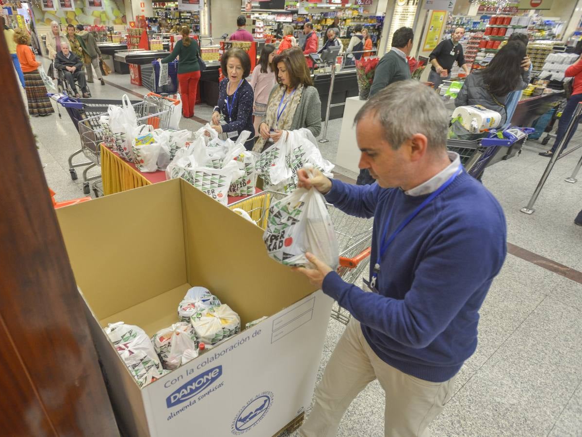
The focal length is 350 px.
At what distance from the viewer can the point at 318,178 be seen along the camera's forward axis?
1.28m

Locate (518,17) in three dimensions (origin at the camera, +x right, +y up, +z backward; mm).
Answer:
(5653, 4997, -8877)

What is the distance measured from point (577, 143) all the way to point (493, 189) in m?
3.52

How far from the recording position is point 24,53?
5.65 metres

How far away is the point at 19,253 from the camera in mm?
540

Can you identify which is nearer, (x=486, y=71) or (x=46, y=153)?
(x=486, y=71)

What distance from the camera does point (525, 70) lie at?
3.95 meters

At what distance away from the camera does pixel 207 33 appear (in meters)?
14.5

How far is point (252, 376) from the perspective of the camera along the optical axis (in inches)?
48.7

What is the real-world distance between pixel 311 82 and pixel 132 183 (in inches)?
66.5

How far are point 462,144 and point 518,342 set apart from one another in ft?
4.74

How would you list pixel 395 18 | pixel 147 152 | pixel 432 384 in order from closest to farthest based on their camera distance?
pixel 432 384 < pixel 147 152 < pixel 395 18

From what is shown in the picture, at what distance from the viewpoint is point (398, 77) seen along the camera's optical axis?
3.60 metres

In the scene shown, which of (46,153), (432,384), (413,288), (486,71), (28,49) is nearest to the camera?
(413,288)

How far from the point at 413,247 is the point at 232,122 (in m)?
2.51

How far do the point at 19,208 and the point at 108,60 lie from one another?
1351 cm

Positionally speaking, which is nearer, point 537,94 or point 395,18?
point 537,94

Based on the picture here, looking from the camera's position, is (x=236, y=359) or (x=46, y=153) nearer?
(x=236, y=359)

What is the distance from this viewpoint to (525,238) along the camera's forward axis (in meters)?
3.75

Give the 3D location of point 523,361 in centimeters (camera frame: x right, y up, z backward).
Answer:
(151, -94, -233)

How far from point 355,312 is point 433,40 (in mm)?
13517

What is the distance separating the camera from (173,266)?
7.03 ft

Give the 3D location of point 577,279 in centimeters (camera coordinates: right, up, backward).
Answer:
(253, -54, -317)
